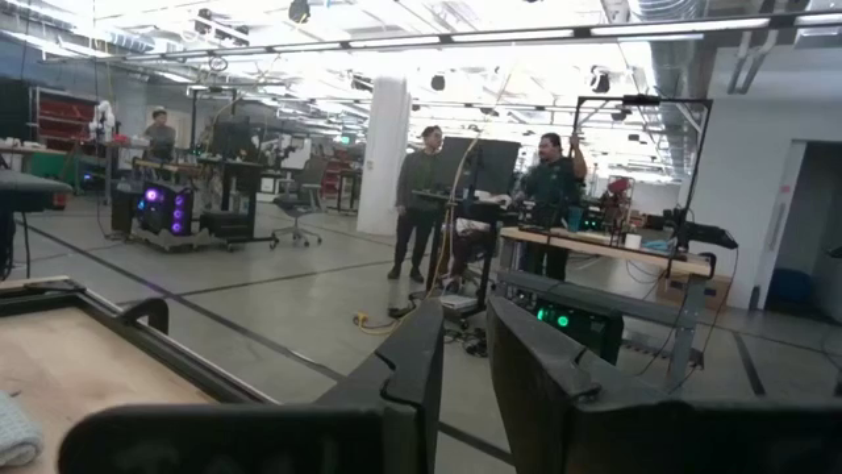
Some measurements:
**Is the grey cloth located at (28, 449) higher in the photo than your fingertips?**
no

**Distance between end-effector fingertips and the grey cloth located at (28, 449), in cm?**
42.7 centimeters

